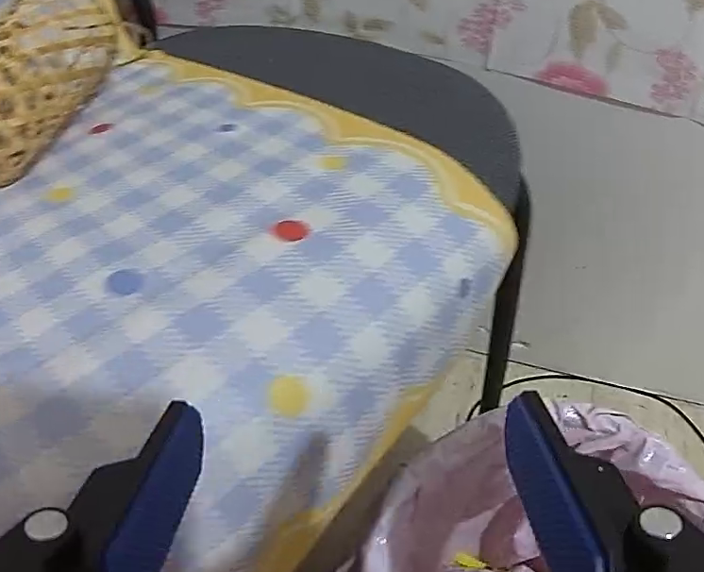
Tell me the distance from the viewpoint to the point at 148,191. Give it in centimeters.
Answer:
The depth is 26.7 centimeters.
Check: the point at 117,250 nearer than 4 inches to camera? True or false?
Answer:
False
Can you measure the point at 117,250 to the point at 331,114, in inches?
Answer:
5.9 inches
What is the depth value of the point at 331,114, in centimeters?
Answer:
About 32.1 centimeters.
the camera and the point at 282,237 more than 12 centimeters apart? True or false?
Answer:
True
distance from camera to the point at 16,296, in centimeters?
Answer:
It's about 20.5 centimeters away.
